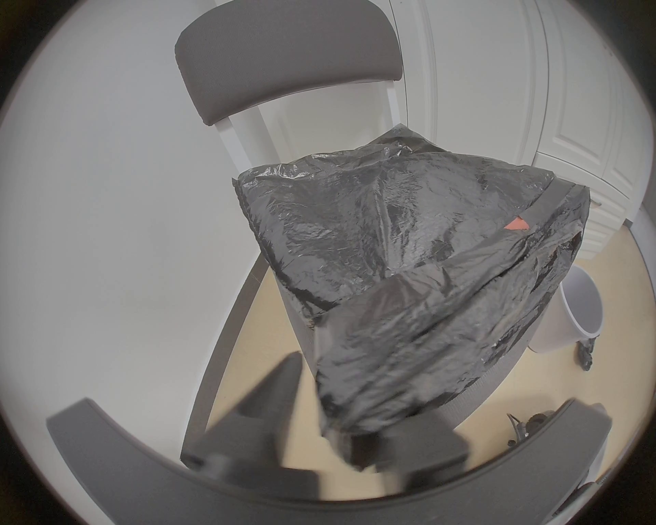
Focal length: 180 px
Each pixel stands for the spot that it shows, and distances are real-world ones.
### How far is it from the point at (x=171, y=335) over to the point at (x=349, y=117)?
793 mm

### Work out which of the point at (x=199, y=404) and the point at (x=457, y=137) is closer to the camera.
the point at (x=457, y=137)

### Report the depth value at the point at (x=171, y=335).
399 mm

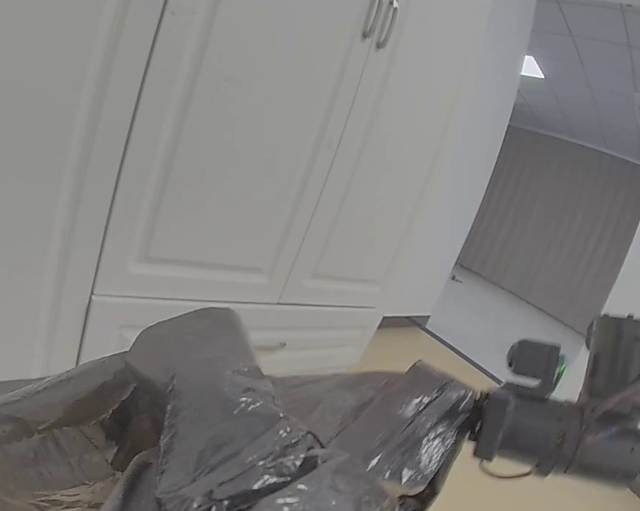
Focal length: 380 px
### How far is it from the point at (x=458, y=222) over to the point at (x=140, y=169)?
2345 mm

### Work out which of the point at (x=344, y=201) and the point at (x=235, y=227) is closer to the camera.
the point at (x=235, y=227)

### Report the depth value at the point at (x=380, y=182).
873 mm

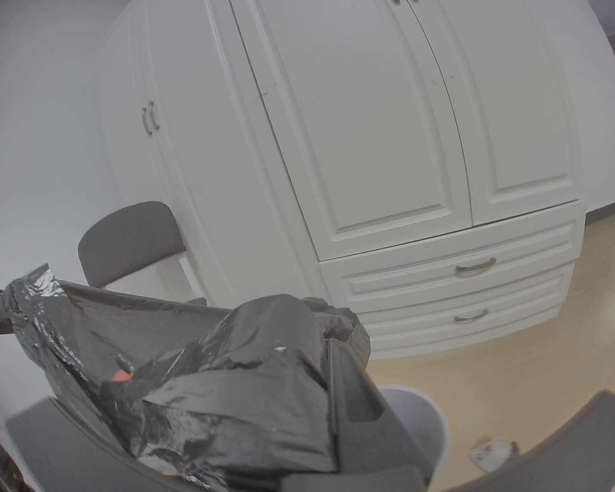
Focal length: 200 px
### How far is it from the point at (x=367, y=217) over to the point at (x=379, y=363)?
537 mm

### Work out which of the point at (x=379, y=363) and the point at (x=399, y=196) is closer to the camera.
the point at (x=399, y=196)

### Report the depth value at the point at (x=145, y=282).
832 mm

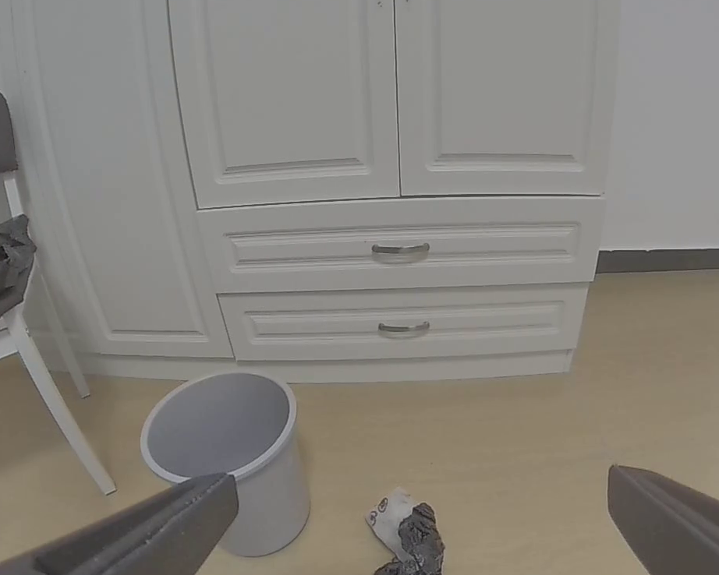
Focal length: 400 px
### How far is it from the point at (x=674, y=29) over to the point at (x=645, y=525)?
1553 mm

### Work out which of the point at (x=645, y=525) and the point at (x=135, y=255) is closer to the camera.
the point at (x=645, y=525)

### Report the depth value at the point at (x=341, y=434).
821 mm

